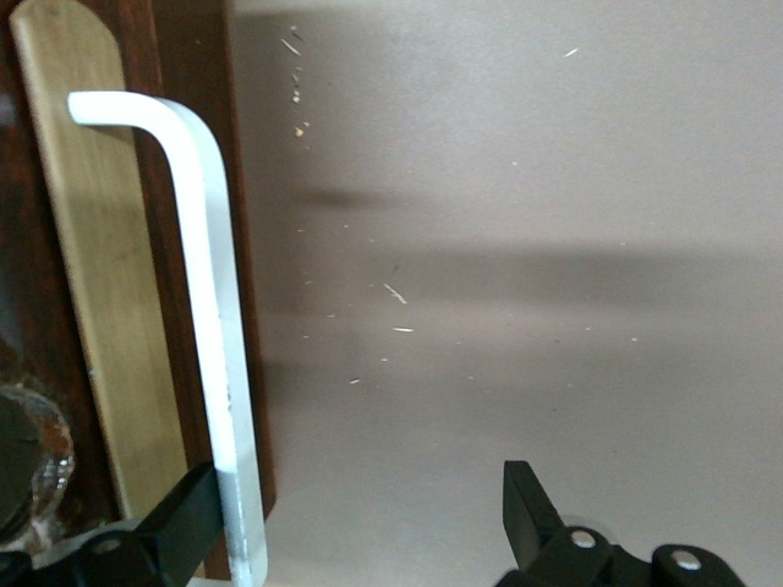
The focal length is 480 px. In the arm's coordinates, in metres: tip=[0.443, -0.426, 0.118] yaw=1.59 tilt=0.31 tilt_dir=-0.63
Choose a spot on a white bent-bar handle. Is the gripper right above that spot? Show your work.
White bent-bar handle: pixel (186, 140)
Spot straight below the gripper: (417, 335)
Offset right in the image ≈ -0.039 m
Offset up in the image ≈ 0.113 m
Image right, in the arm's axes = (cos(yaw), sin(yaw)) = (cos(1.59), sin(1.59)) = (-0.019, 1.000)
Image up, in the arm's axes = (-sin(yaw), cos(yaw)) = (-1.000, -0.019)
Move = offset right · image right + offset up · image up = -0.039 · (-0.019, 1.000) + 0.113 · (-1.000, -0.019) = (-0.112, -0.041) m
New position = tip + move = (0.443, -0.426) + (-0.112, -0.041) = (0.331, -0.467) m
Distance to move = √((-0.112)² + (-0.041)²) = 0.119 m
Lined up (within 0.02 m)? 0.119 ≥ 0.02, so no
